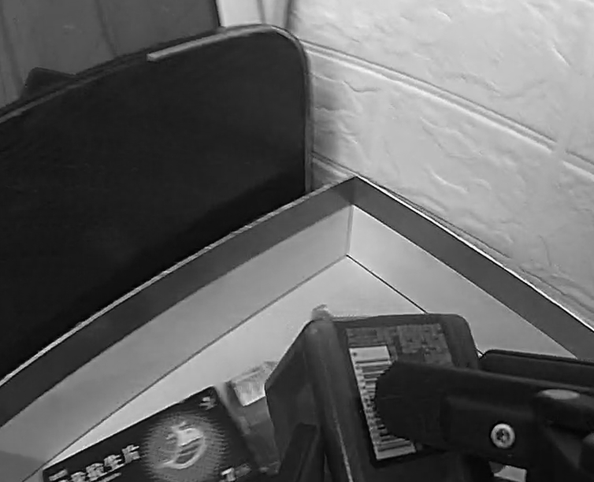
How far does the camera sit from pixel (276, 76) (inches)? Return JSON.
{"result_in": 9.1}
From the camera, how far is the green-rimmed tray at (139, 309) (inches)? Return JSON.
{"result_in": 8.7}
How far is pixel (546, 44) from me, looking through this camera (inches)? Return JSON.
{"result_in": 6.8}
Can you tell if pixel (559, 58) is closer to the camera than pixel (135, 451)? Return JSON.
{"result": true}
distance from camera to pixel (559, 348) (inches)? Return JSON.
{"result_in": 8.5}
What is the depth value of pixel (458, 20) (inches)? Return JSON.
{"result_in": 7.8}
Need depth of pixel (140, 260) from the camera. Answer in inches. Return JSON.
{"result_in": 8.8}
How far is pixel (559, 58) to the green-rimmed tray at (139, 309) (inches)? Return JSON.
{"result_in": 8.5}
